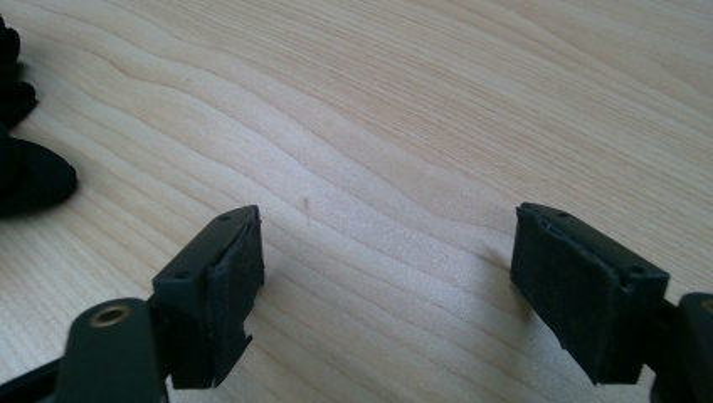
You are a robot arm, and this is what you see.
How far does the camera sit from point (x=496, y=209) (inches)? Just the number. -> 4.6
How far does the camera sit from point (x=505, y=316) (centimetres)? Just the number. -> 10.0
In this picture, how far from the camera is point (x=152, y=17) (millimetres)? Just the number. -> 165
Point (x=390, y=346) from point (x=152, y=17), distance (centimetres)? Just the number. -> 17.3
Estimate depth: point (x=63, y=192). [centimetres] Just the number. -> 11.4
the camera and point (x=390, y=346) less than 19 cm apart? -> yes
